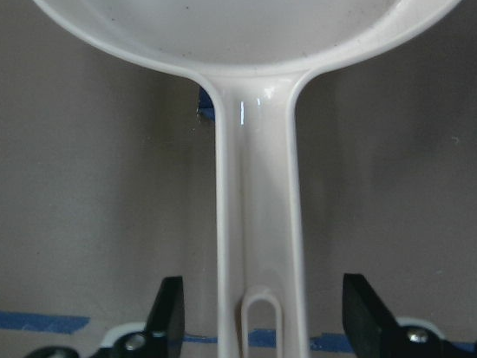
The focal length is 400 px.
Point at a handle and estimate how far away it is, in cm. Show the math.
Location: (258, 182)
Opposite edges: (217, 218), (300, 216)
Size in pixels = √((300 − 217)² + (218 − 216)²) = 83 px
Physical size ≈ 3.1 cm
Depth = focal length × physical size / size in pixels = 400 × 3.1 / 83 = 14.9 cm
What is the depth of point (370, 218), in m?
0.21
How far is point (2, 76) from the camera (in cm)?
21.5
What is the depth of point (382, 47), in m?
0.18
